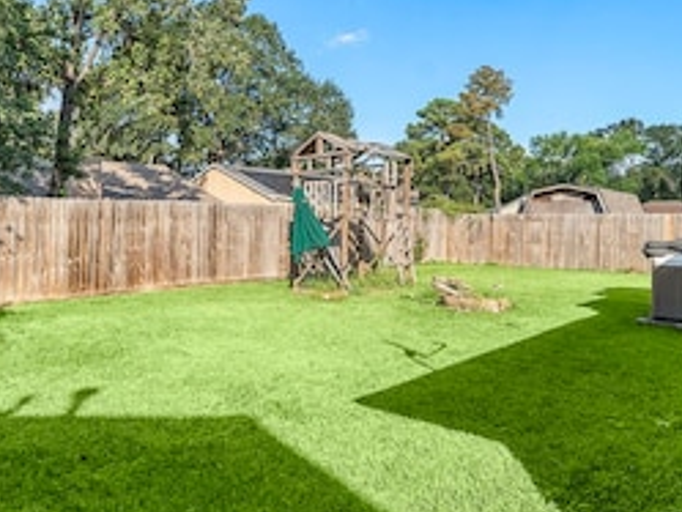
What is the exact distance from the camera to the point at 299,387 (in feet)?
17.3

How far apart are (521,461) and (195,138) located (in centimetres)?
2662

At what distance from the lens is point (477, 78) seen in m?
36.1

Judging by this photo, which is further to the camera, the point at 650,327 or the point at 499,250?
the point at 499,250

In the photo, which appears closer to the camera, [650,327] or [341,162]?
[650,327]

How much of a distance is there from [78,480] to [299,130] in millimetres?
40355

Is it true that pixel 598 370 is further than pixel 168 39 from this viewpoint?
No

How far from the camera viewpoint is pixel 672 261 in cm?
863

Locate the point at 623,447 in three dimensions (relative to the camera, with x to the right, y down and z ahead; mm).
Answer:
(1648, 1109, 4007)

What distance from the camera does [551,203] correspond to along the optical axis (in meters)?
29.7

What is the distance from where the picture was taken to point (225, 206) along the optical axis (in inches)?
510

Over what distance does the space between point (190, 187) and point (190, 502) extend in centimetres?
2024

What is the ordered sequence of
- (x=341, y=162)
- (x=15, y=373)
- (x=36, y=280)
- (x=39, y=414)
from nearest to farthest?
(x=39, y=414) → (x=15, y=373) → (x=36, y=280) → (x=341, y=162)

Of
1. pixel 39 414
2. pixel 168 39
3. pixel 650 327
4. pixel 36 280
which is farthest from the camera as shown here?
pixel 168 39

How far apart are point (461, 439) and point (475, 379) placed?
153cm

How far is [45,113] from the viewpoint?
43.6 ft

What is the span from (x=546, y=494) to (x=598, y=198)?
2642 cm

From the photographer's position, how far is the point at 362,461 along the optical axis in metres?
3.70

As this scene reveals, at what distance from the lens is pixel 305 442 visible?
13.1ft

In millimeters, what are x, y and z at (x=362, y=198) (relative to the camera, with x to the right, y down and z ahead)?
(394, -1196, 13029)

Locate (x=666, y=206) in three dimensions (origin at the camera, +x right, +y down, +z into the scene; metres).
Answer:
(18.88, -3.05, 38.75)

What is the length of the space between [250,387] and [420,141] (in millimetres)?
34395

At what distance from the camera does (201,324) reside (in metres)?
8.13
